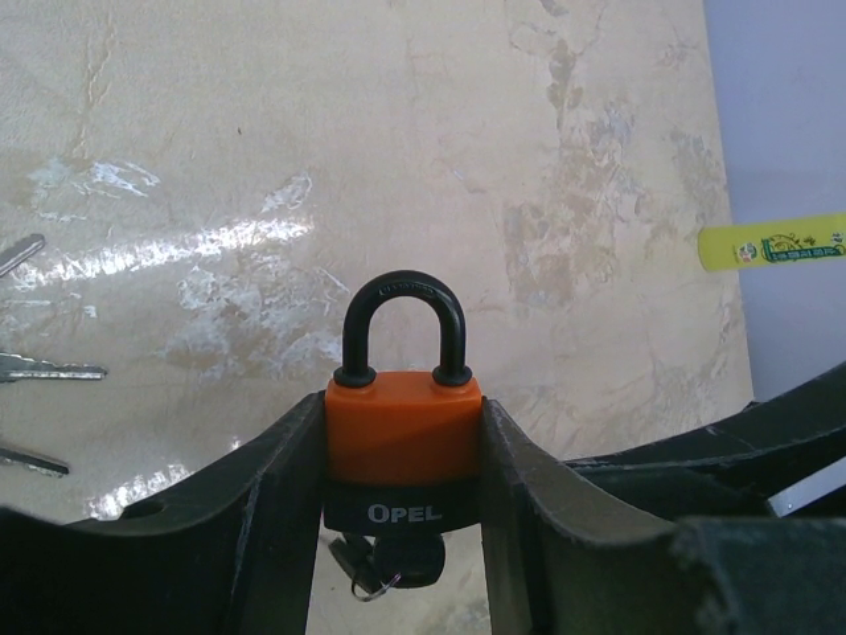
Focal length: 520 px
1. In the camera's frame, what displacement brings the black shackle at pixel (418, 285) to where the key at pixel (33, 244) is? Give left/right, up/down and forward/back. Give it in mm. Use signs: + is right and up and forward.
[-151, 21, 68]
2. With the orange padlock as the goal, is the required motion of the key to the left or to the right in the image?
right
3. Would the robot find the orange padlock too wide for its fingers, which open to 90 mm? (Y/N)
N
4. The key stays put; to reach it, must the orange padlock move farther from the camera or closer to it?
farther
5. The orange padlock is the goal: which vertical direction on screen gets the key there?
down
